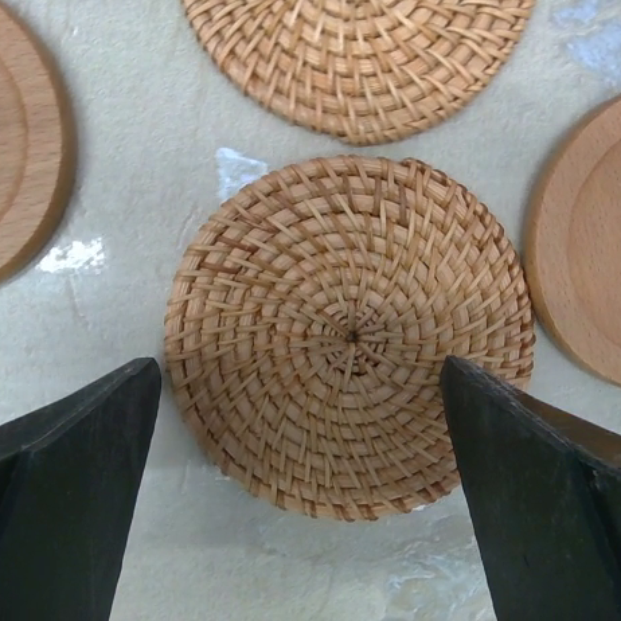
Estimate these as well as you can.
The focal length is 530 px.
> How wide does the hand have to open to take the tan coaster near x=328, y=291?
The width of the tan coaster near x=328, y=291 is 8 cm.
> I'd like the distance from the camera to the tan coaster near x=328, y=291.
In this image, the depth of the tan coaster near x=328, y=291 is roughly 15 cm.
